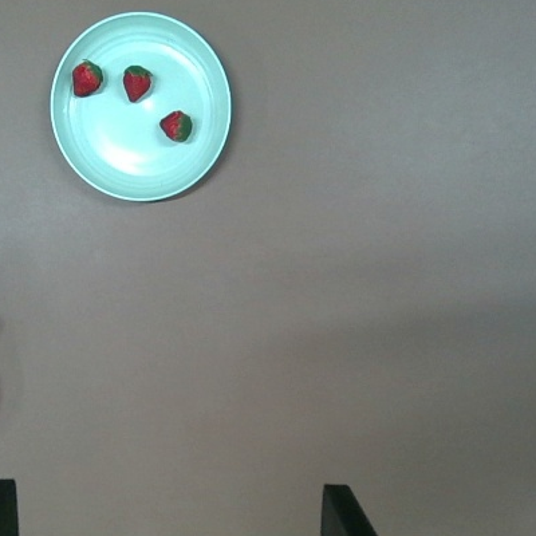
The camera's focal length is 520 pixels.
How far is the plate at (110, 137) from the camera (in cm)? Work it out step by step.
Actual span: about 19.8 cm
Opposite edges: (51, 106), (231, 106)
Span in the image = 231 - 51 = 180 px
Depth = focal length * actual span / span in the image = 520 * 19.8 / 180 = 57.2 cm
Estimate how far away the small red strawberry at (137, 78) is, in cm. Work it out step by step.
Actual span: about 3.4 cm
Opposite edges: (137, 66), (137, 99)
Span in the image = 99 - 66 = 33 px
Depth = focal length * actual span / span in the image = 520 * 3.4 / 33 = 53.6 cm
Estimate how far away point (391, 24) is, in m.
0.57
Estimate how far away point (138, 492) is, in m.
0.67
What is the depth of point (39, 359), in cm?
63.9
